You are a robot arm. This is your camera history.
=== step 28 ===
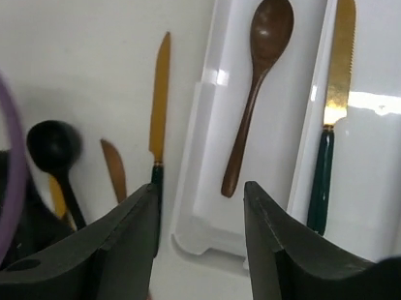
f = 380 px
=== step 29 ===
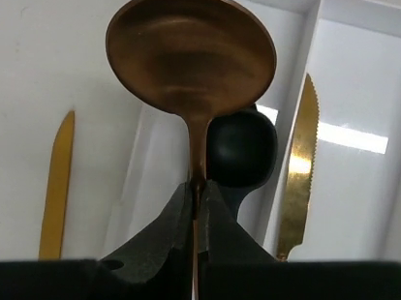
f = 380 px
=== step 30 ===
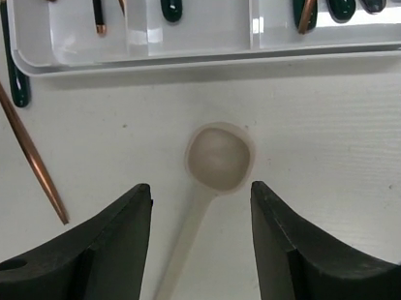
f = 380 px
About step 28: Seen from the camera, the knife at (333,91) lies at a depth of 284 mm.
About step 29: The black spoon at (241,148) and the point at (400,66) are 117 mm apart.
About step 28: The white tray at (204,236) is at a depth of 320 mm.
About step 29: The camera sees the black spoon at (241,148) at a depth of 203 mm.
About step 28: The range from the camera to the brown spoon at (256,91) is 301 mm.
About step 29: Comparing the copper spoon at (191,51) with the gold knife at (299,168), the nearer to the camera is the copper spoon.
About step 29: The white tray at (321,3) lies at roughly 202 mm from the camera.
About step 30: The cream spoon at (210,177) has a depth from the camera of 262 mm.
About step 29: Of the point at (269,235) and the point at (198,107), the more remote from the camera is the point at (269,235).
